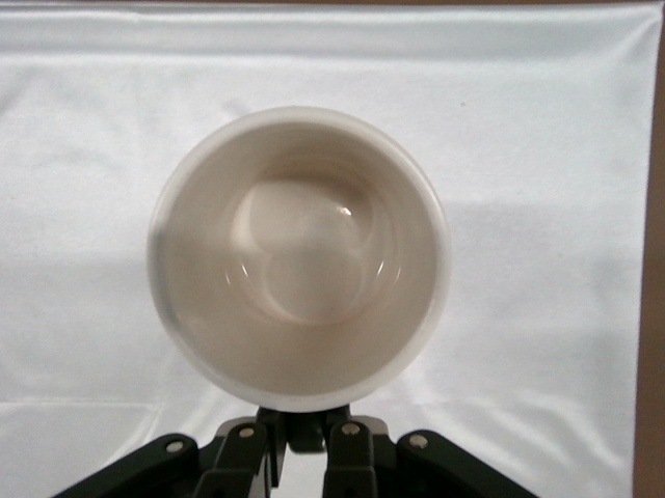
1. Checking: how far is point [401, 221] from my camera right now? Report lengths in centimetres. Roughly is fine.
Roughly 18cm.
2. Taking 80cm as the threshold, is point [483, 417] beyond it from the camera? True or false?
false
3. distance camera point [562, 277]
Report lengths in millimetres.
Estimated at 337mm.
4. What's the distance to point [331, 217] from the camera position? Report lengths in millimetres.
Depth: 197mm.
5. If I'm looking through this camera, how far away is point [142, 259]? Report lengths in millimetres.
The depth is 352mm.
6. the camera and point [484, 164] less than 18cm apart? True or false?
false
